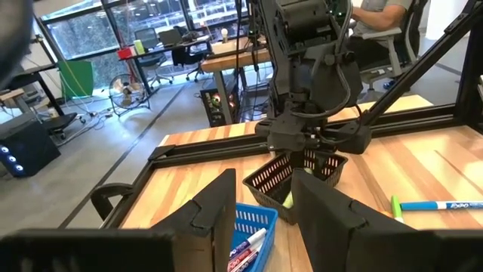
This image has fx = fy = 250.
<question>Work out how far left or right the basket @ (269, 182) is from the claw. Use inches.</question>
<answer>1.4 inches right to line up with the basket @ (269, 182).</answer>
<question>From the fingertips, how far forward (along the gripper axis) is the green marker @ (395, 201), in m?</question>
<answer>0.221 meters ahead.</answer>
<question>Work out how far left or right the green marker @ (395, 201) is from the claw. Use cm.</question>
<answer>22.2 centimeters right or so.</answer>
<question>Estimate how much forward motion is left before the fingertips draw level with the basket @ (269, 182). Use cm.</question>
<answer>The basket @ (269, 182): 29.8 centimeters.</answer>
